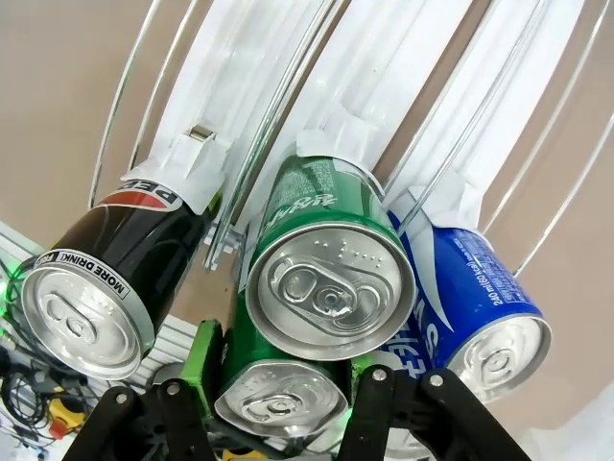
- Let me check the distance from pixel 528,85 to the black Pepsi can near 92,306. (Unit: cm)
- 27.2 cm
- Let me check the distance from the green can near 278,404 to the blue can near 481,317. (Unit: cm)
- 8.0 cm
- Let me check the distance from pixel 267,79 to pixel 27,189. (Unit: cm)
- 22.6 cm
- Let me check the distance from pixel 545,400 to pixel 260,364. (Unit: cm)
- 48.1 cm
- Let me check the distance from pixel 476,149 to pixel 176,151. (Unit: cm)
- 18.9 cm
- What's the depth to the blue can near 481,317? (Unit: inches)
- 4.6 in
